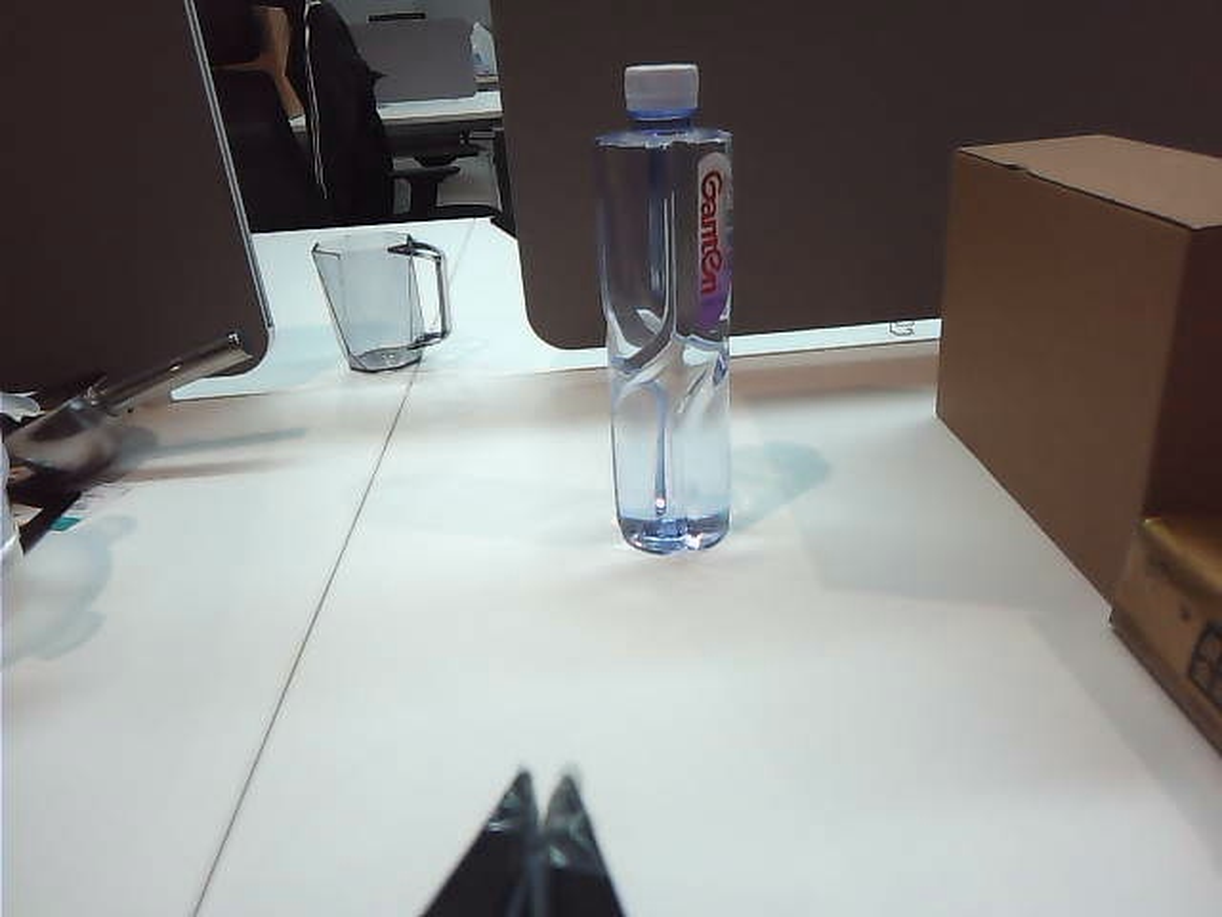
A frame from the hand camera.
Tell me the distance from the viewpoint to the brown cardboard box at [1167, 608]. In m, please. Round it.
Around 0.34 meters.

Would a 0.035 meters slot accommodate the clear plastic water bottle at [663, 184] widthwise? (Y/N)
N.

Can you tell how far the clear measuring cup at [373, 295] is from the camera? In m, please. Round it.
Around 0.71 meters.

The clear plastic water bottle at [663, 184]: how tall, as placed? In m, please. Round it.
Around 0.23 meters.

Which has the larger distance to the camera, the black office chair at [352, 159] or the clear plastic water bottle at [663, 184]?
The black office chair.

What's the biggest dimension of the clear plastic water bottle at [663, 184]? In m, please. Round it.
Around 0.23 meters.

